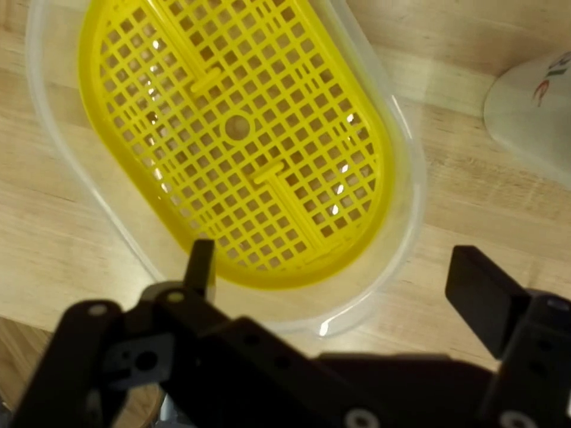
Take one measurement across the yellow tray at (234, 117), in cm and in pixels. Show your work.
True size ≈ 16.4 cm
Edges: (137, 186), (341, 54)
Apparent size = √((341 - 137)² + (186 - 54)²) = 243 px
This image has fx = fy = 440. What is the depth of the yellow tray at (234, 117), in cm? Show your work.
Distance = focal length × true size / apparent size = 440 × 16.4 / 243 = 29.7 cm
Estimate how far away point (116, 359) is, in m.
0.11
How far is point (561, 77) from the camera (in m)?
0.19
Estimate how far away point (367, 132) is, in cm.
27.8
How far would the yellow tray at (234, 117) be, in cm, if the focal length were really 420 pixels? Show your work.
Distance = focal length × true size / apparent size = 420 × 16.4 / 243 = 28.3 cm
